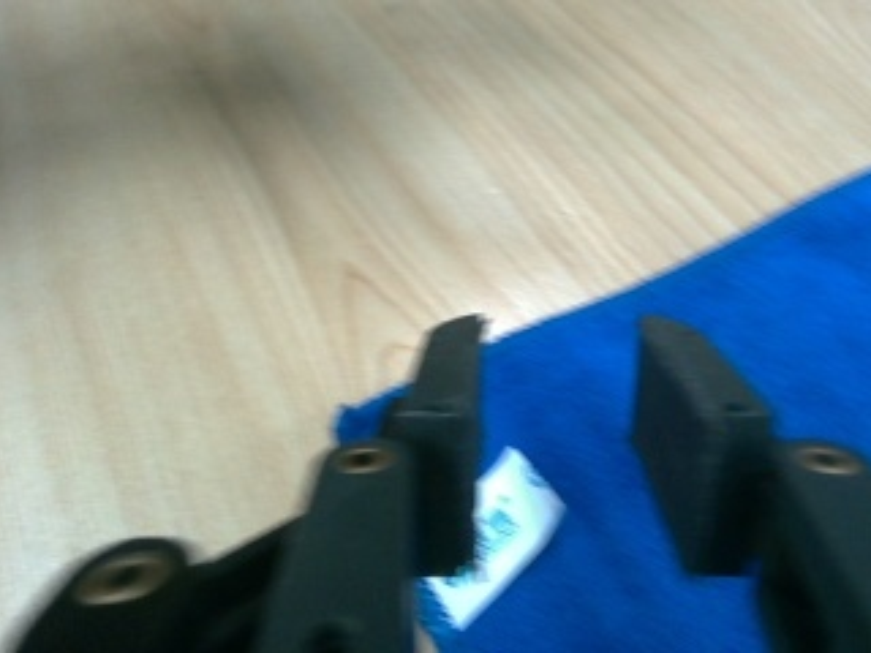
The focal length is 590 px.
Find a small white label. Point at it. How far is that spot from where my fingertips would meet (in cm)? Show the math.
Where the fingertips would meet: at (557, 360), depth ≈ 11.2 cm
Small white label: at (518, 501), depth ≈ 13.9 cm
Forward = object depth - fingertip depth = 13.9 - 11.2 = 2.7 cm
Right of the fingertips ≈ -0.7 cm
Down from the fingertips ≈ 3.5 cm
Straight-line distance = sqrt(forward^2 + right^2 + down^2) = sqrt(2.7^2 + (-0.7)^2 + 3.5^2) = 4.5 cm
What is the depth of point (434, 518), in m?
0.07
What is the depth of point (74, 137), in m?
0.20
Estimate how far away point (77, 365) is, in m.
0.16
